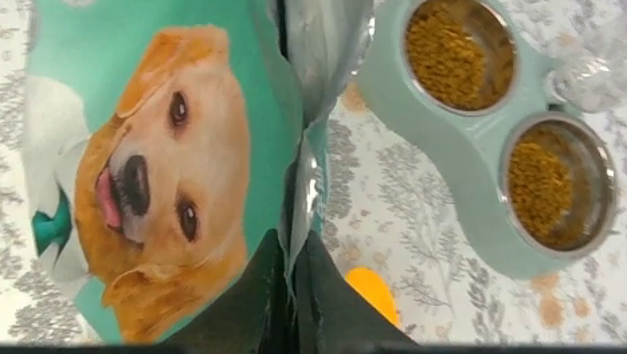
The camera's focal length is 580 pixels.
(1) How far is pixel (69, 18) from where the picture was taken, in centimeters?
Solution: 23.7
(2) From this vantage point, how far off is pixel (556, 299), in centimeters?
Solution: 57.3
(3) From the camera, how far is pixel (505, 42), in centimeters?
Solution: 53.9
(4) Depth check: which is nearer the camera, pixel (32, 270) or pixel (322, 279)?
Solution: pixel (322, 279)
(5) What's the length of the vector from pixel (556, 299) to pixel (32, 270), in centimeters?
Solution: 47.1
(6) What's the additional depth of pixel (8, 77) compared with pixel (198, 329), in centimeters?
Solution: 34.6
